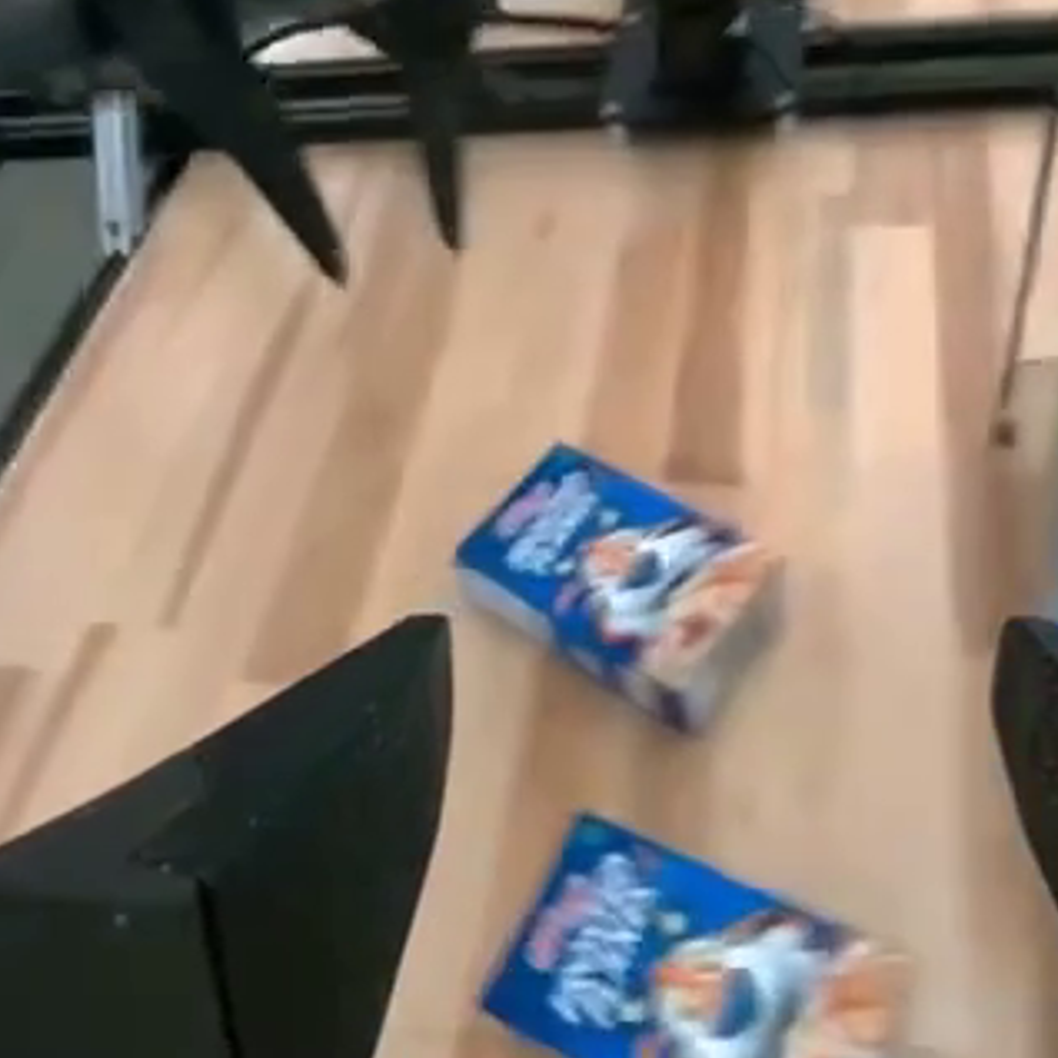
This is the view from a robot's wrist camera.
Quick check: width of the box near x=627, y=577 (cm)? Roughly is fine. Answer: Around 8cm.
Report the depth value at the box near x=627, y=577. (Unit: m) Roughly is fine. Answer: Around 0.43m.
